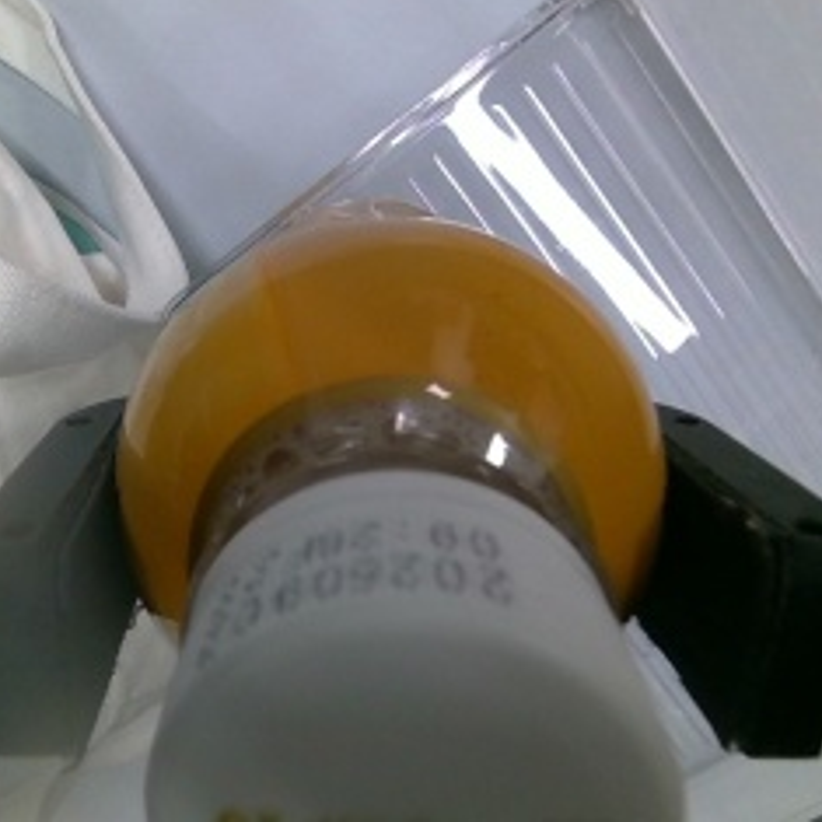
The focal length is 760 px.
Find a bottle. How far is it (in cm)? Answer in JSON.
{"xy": [393, 463], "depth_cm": 6.9}
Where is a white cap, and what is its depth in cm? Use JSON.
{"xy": [411, 687], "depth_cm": 5.3}
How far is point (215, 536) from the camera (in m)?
0.072
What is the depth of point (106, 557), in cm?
8.7
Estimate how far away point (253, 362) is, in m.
0.079
